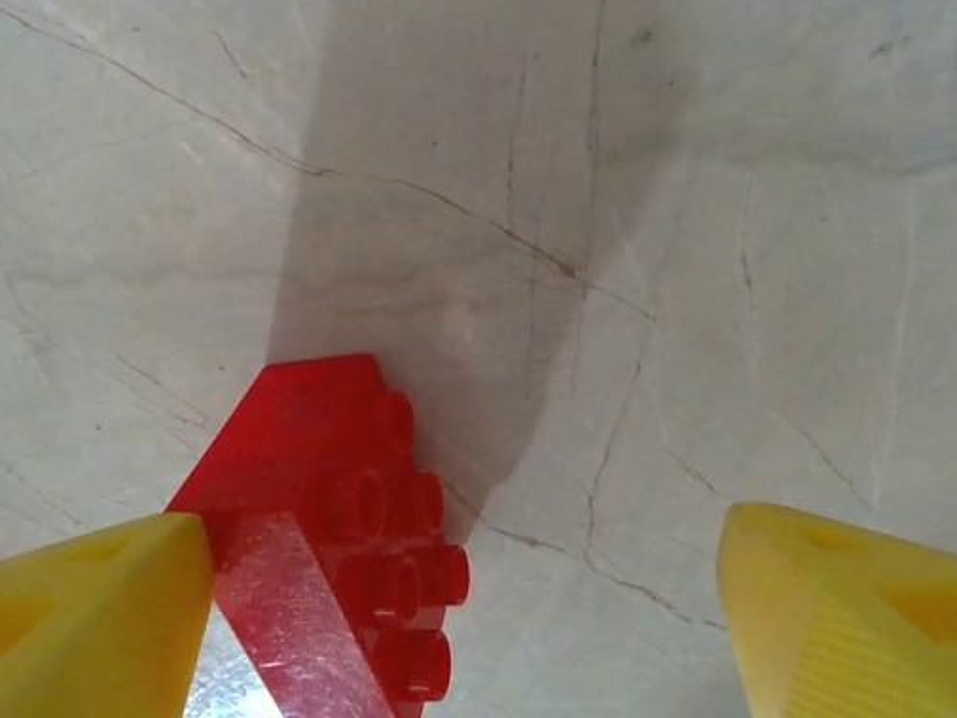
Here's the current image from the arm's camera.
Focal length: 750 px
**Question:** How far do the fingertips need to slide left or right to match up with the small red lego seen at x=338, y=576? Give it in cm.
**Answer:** left by 1.6

